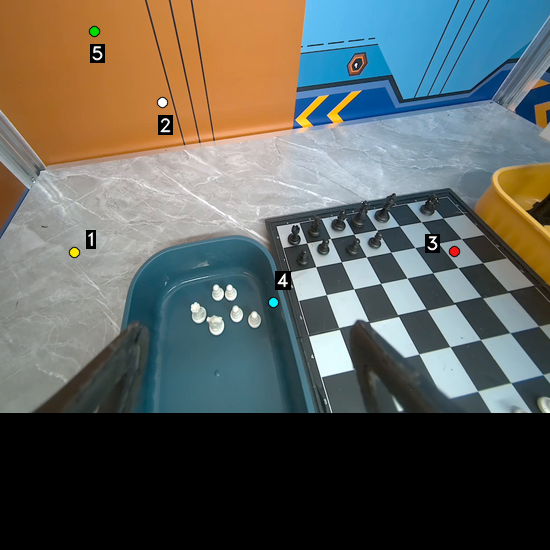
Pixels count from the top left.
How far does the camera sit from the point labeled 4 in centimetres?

approximately 26.7 centimeters

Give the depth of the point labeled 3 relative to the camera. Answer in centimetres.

approximately 34.6 centimeters

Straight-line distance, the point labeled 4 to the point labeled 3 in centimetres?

approximately 26.0 centimeters

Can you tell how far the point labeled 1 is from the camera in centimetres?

approximately 32.9 centimeters

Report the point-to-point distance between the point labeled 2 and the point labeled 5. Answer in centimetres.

approximately 14.6 centimeters

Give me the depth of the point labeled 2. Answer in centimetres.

approximately 46.2 centimeters

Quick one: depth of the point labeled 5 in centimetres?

approximately 35.3 centimeters

